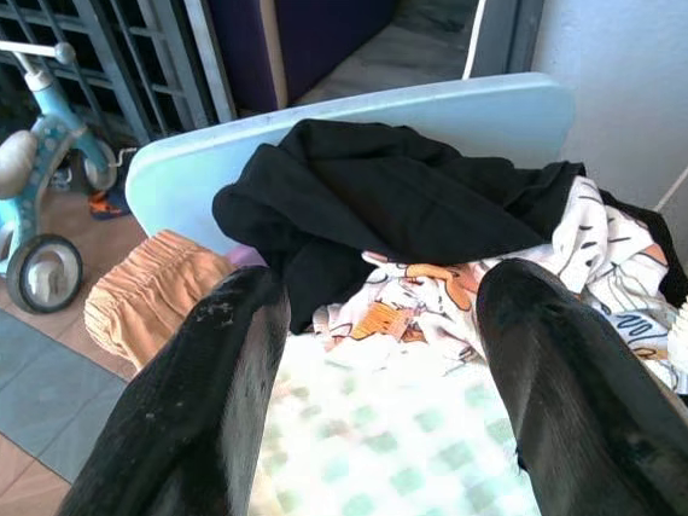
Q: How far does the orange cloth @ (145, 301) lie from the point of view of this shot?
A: 30.6 cm
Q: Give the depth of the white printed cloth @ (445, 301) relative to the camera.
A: 27.2 cm
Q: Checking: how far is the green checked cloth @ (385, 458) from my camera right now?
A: 24.2 cm
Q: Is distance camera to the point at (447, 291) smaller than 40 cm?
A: Yes
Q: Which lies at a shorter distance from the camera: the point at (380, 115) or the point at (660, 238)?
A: The point at (660, 238)
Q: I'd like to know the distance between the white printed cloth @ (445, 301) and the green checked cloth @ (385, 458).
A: 8.9 cm
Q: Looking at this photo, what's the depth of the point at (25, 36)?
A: 119.0 cm
